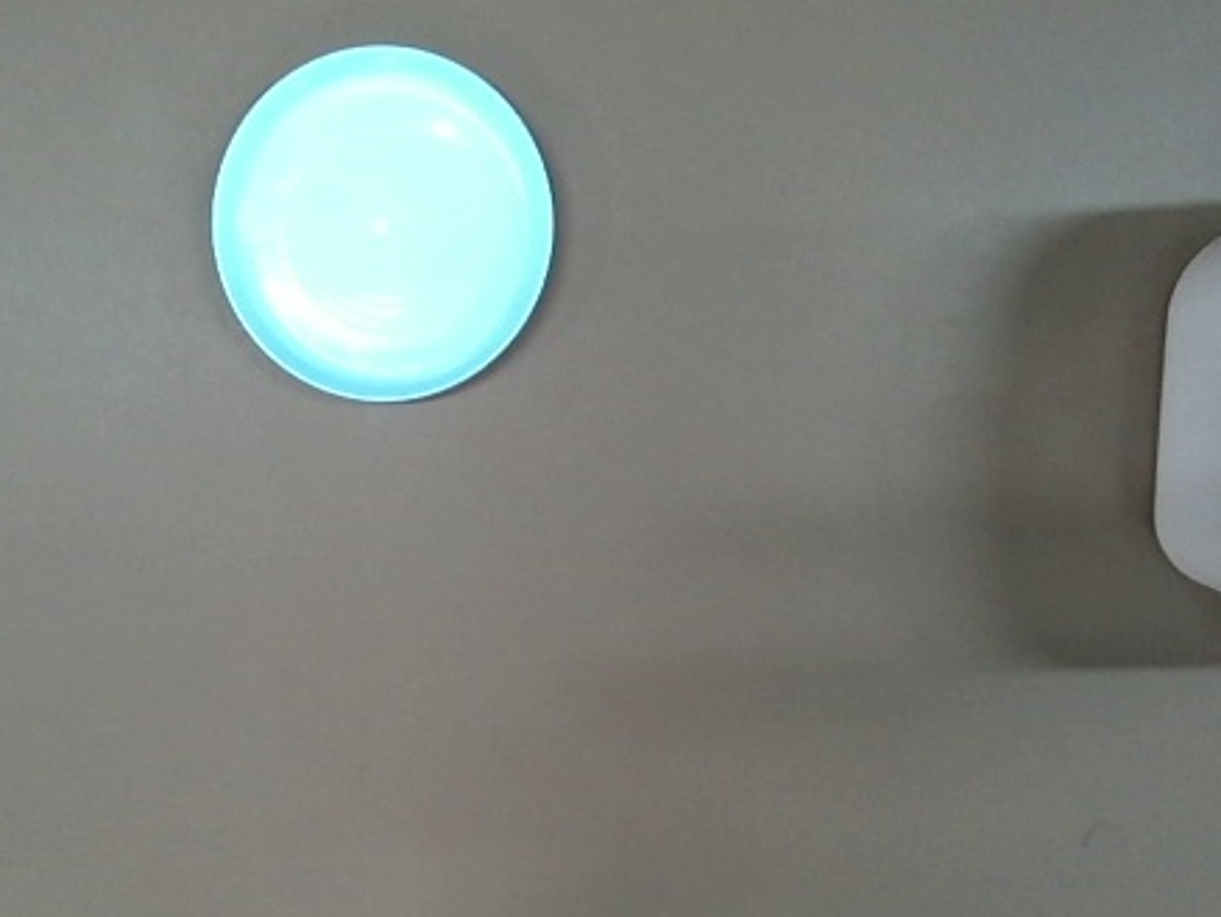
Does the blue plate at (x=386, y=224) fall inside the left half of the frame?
yes
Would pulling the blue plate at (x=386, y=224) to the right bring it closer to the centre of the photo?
yes
